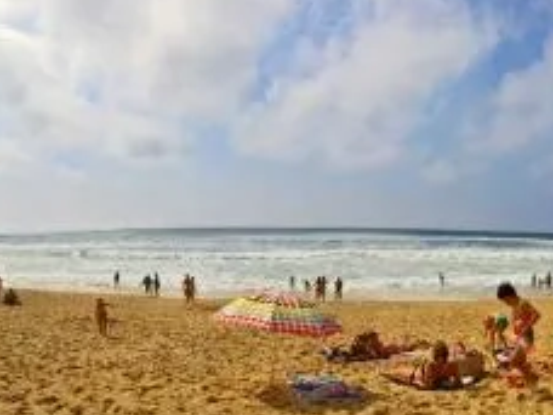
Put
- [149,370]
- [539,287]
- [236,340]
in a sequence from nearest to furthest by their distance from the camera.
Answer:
[149,370]
[236,340]
[539,287]

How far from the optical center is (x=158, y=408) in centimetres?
1256

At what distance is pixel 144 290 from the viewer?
44153 mm

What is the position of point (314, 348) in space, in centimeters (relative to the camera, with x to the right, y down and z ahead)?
(69, 245, 1817)

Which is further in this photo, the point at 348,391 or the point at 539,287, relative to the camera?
the point at 539,287

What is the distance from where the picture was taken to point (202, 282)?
50664 mm

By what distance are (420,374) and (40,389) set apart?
15.7ft

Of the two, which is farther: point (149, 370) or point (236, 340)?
point (236, 340)

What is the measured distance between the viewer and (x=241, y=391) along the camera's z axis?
13515 mm

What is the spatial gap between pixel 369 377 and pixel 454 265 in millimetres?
51655

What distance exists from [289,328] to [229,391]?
696cm

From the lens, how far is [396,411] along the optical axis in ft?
40.2

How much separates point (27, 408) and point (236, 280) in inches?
1588

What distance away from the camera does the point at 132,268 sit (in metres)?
64.0

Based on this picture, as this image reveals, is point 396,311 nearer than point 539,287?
Yes

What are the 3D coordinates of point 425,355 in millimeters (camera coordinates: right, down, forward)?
(2272, 2257, 15600)

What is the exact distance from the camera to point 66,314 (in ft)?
88.6

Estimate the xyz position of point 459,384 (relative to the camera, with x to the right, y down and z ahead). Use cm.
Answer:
(238, 231, 1329)

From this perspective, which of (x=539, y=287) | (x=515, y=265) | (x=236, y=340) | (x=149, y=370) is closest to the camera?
(x=149, y=370)

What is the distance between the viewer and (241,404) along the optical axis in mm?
12786

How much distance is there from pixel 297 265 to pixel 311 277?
35.4ft

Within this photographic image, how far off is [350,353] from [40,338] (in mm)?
6038

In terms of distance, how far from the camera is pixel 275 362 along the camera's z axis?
16.5 metres
